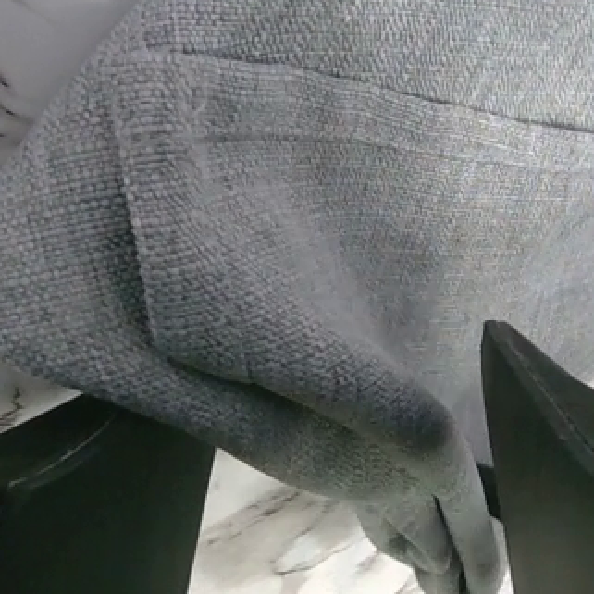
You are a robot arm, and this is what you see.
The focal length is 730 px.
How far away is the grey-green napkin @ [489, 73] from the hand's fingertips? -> 61 mm
